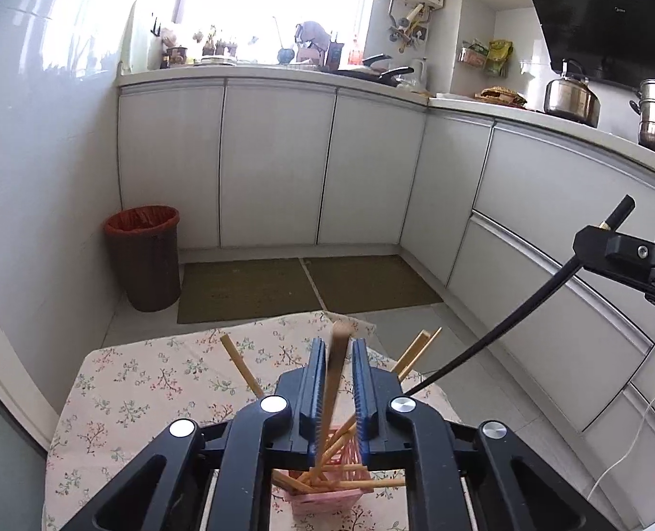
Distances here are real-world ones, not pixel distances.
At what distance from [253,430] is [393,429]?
0.038 meters

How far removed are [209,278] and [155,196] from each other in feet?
1.257

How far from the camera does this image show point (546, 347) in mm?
626

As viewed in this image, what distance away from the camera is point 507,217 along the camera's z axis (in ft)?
2.503

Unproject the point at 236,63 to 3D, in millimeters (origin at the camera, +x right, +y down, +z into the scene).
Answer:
(-469, -1020, 1189)

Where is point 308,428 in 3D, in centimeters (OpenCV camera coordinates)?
(-0.6, 4.5, 7.3)

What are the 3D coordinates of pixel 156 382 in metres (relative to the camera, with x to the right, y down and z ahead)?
(-0.259, 0.171, 0.364)

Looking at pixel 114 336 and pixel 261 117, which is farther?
pixel 261 117

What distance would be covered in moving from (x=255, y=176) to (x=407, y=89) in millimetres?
871

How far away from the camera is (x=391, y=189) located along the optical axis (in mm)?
1218

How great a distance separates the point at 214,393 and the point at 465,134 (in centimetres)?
105.1

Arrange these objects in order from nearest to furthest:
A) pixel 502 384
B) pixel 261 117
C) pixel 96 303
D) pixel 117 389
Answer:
1. pixel 117 389
2. pixel 96 303
3. pixel 502 384
4. pixel 261 117

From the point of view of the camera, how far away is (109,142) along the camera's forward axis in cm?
72.5

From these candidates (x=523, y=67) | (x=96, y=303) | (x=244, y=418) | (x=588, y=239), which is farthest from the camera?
(x=523, y=67)

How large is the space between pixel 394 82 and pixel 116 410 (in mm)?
1442

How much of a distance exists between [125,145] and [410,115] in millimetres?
1094

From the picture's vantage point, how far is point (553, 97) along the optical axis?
66.8 cm

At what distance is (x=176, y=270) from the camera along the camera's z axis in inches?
35.75

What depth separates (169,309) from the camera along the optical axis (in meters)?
0.890

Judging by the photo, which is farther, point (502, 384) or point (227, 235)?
point (227, 235)

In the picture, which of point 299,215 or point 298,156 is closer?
point 298,156

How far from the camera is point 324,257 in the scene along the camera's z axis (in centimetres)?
132.0

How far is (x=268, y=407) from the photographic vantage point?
77 millimetres
